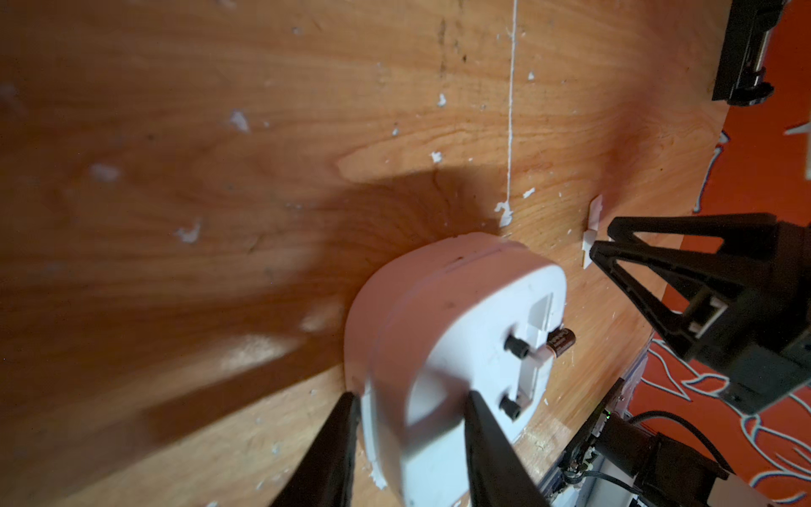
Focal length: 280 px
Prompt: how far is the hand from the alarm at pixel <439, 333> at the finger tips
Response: Distance from the claw tips to the alarm at pixel <439, 333> is estimated at 0.031 m.

